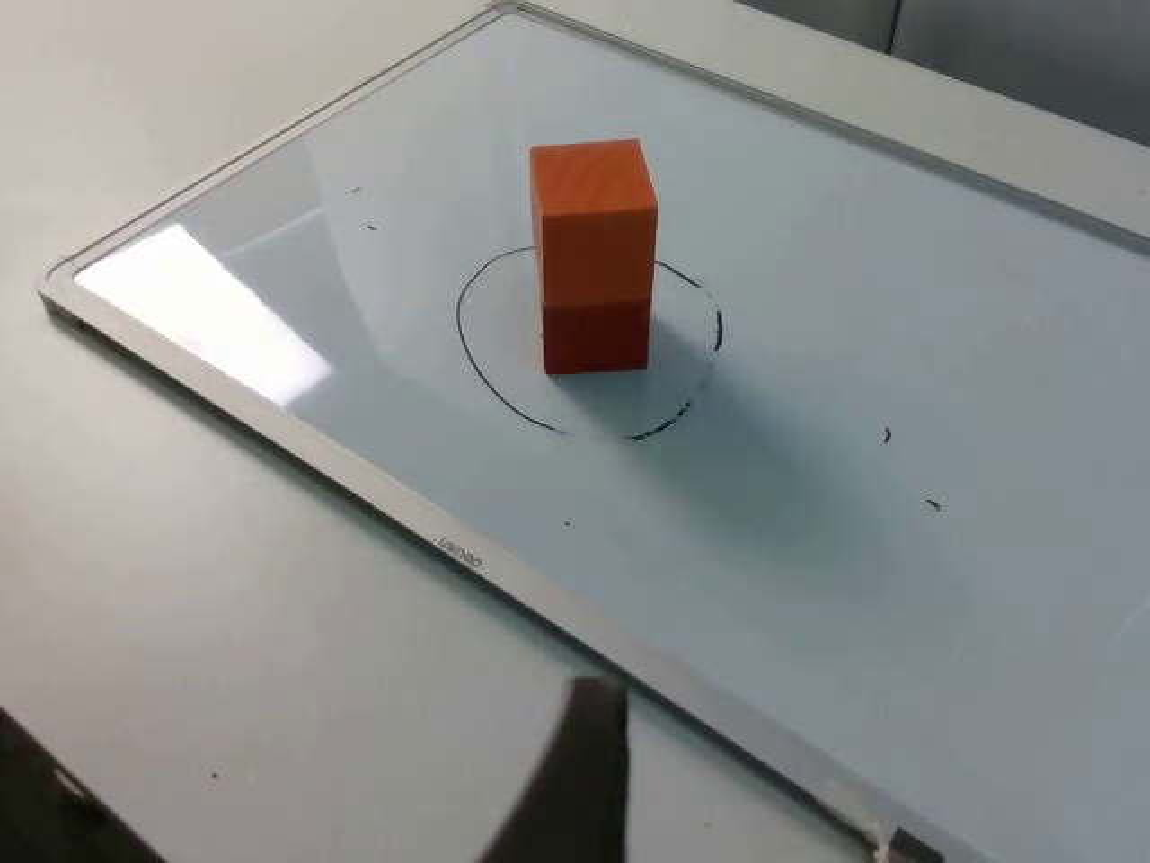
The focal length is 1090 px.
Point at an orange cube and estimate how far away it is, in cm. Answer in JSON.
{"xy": [593, 193], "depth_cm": 46.1}
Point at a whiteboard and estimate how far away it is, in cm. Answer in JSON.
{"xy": [868, 522], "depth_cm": 47.6}
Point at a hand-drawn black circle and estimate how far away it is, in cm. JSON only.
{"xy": [680, 277], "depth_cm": 58.2}
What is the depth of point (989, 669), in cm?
43.0
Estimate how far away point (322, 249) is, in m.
0.596
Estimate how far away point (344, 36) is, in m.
0.760
